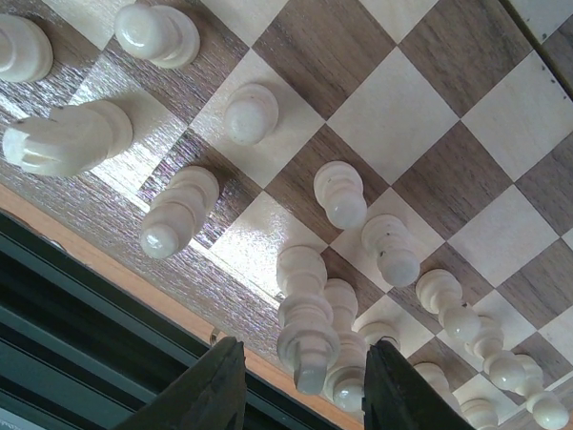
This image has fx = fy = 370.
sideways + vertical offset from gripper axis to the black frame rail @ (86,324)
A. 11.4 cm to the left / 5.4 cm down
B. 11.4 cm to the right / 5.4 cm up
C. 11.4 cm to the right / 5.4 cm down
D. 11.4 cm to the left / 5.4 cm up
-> A
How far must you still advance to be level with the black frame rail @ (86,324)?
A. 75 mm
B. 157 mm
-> A
